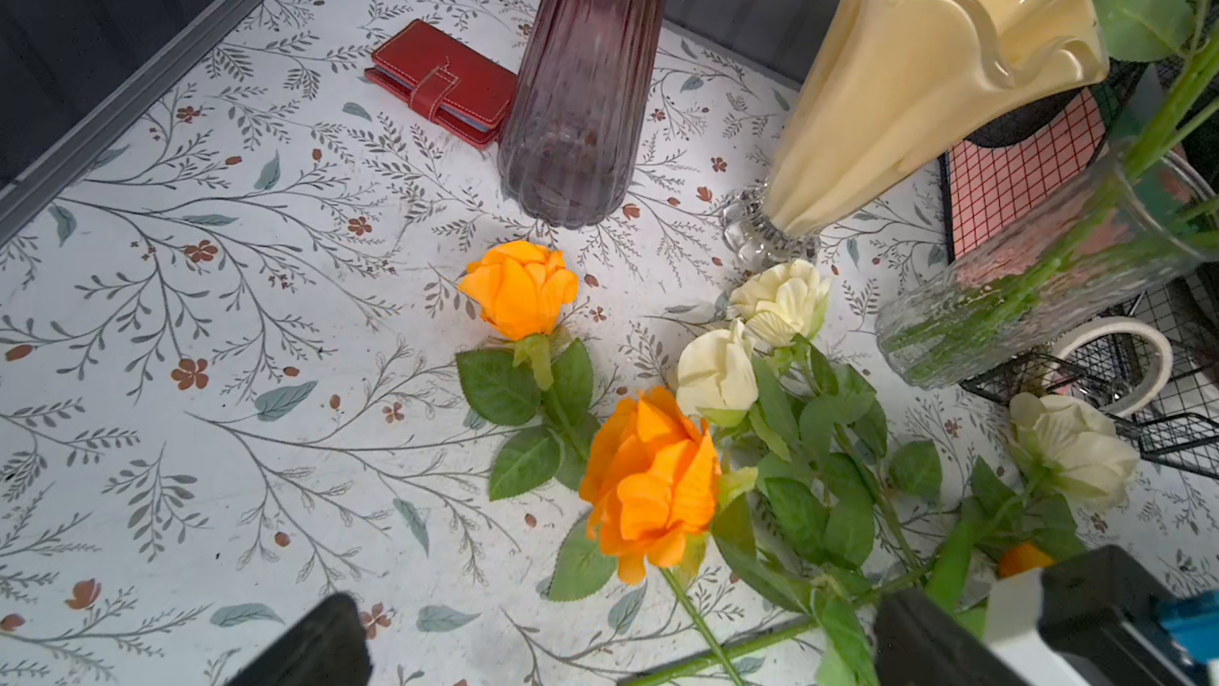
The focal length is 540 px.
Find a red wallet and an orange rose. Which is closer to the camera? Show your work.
Red wallet: at (428, 69), depth ≈ 40.8 cm
Orange rose: at (651, 476), depth ≈ 22.9 cm
Comparison: 22.9 < 40.8
Closer: orange rose
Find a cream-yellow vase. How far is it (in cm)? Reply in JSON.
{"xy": [963, 29], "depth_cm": 24.8}
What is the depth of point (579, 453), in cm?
32.4
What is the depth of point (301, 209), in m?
0.358
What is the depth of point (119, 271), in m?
0.311
